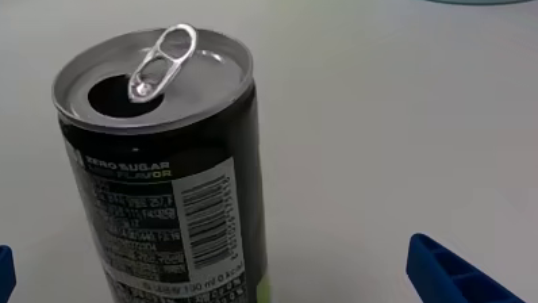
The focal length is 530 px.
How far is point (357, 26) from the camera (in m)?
0.387
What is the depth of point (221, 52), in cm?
14.2
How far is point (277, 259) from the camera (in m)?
0.211
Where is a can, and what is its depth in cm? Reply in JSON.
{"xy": [166, 169], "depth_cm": 12.2}
